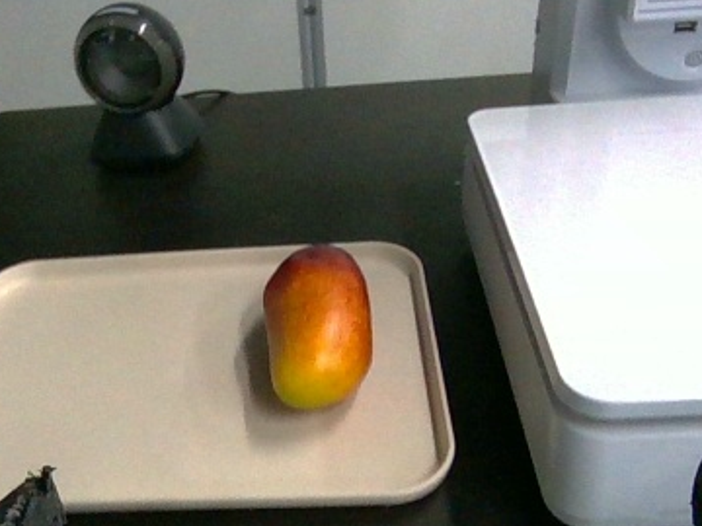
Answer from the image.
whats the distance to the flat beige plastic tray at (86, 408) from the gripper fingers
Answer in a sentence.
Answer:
From the end effector fingertips to the flat beige plastic tray at (86, 408) it is 14.7in.
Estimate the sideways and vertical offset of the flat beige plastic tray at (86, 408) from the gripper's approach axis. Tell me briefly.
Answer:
Shift 5.1in left and 8.2in down.
